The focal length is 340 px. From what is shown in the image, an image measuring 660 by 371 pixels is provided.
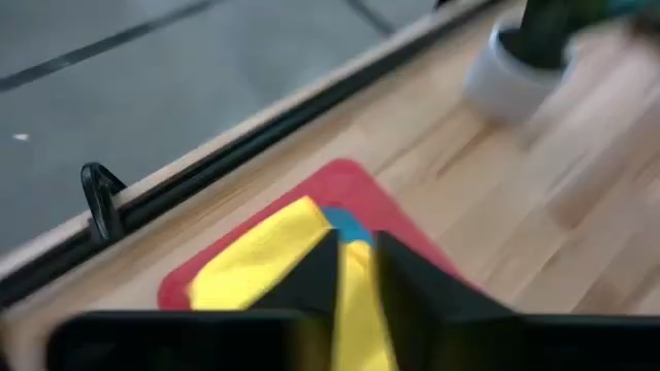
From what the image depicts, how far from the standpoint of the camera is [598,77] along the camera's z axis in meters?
0.476

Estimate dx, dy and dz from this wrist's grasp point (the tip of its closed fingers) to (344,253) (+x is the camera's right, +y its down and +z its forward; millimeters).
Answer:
(1, 37, 182)

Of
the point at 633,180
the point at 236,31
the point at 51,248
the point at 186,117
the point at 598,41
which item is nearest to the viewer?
the point at 51,248

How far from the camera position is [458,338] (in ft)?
0.167

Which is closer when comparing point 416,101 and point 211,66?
point 416,101

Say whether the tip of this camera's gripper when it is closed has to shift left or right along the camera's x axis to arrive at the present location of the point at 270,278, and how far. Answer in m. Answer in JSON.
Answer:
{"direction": "left", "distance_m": 0.059}

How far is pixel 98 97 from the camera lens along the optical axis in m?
1.421

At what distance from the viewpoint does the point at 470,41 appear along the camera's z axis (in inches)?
18.97

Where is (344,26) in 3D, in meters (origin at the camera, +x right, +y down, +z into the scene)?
(0.066, -0.860, 1.762)

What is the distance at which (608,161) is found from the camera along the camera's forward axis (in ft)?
1.358

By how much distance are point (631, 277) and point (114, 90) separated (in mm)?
1755

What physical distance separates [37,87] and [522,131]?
183.4 cm

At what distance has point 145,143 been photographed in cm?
135.1

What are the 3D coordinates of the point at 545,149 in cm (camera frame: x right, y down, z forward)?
(26.5, -4.8, 41.2)

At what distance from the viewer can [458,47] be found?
474 mm

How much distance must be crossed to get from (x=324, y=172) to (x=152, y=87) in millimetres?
1426

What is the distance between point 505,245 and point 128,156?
140.3 centimetres

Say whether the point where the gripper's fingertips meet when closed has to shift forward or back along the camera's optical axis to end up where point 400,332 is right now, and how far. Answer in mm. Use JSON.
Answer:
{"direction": "back", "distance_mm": 34}

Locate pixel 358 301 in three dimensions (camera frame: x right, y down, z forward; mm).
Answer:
(21, 90, 267)

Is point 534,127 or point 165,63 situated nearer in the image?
point 534,127

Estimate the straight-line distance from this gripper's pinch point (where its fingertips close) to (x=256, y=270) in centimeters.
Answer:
17.8

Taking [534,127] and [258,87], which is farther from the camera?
[258,87]

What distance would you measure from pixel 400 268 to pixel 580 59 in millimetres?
582

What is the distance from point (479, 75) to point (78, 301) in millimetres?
469

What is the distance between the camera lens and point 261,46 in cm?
163.8

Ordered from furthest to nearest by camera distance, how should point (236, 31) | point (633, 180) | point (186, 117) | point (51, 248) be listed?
point (236, 31) → point (186, 117) → point (633, 180) → point (51, 248)

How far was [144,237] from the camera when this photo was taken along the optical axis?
317mm
